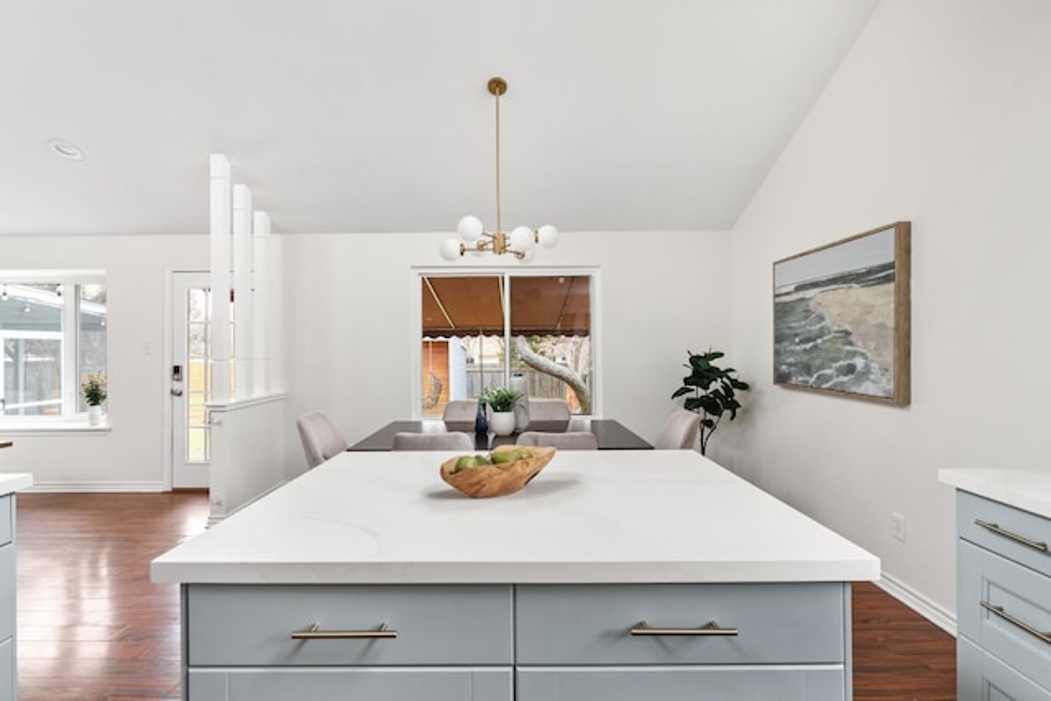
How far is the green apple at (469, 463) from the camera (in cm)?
124.5
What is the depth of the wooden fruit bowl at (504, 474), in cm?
121.4
